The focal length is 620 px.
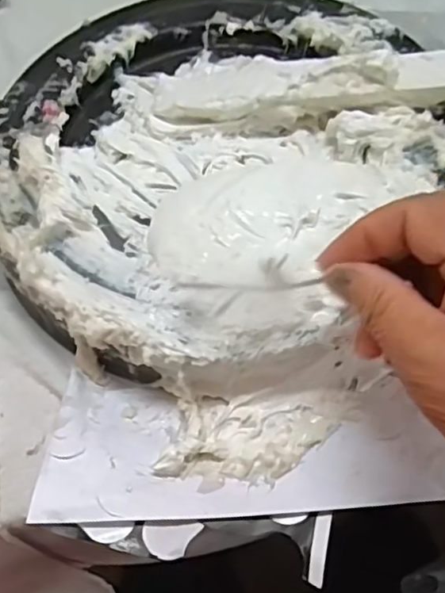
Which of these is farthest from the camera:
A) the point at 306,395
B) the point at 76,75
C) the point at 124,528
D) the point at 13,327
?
the point at 76,75

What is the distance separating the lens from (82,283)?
1.041 feet

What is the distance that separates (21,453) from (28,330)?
0.237 ft

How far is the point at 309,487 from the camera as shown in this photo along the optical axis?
0.293 metres

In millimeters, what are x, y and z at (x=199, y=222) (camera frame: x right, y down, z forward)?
(-12, -39, 329)

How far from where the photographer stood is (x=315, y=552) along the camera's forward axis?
0.911 feet

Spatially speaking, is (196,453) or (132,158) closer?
(196,453)

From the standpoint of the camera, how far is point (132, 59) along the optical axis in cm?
42.1

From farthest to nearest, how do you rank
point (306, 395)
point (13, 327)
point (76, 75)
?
point (76, 75) > point (13, 327) > point (306, 395)

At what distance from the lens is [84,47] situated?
0.413m

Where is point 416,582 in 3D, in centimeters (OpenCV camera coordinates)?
(7.8, 11.5, 24.1)

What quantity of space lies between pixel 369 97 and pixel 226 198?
10.3cm

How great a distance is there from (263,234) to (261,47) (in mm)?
170

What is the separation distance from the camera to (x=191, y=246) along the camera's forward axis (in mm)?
321

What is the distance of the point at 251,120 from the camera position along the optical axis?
1.264 feet

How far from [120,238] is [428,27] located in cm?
29.3

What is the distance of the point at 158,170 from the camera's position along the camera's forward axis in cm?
37.4

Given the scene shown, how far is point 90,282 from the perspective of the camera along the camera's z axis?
1.041 ft

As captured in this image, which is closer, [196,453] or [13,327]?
[196,453]

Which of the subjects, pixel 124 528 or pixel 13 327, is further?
pixel 13 327

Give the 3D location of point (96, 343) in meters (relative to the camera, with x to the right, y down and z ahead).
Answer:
(-0.062, 0.023, 0.301)

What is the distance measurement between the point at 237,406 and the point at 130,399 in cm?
5.7

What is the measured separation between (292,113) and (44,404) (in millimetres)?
218
